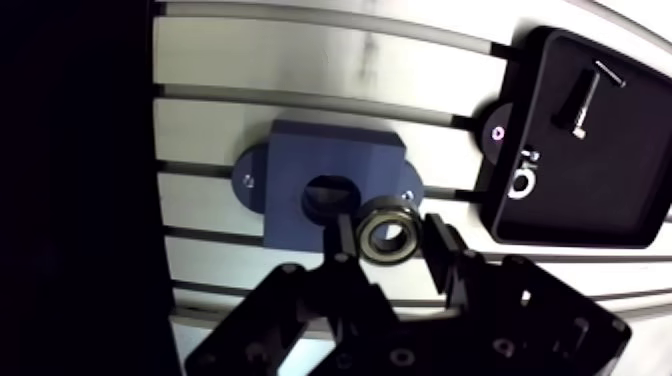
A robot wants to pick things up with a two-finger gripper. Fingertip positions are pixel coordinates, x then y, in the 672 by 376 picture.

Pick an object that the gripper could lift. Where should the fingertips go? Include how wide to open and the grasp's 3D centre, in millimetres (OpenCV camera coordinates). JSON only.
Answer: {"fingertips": [[576, 64], [594, 104]], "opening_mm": 34, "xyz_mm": [177, -71, 205]}

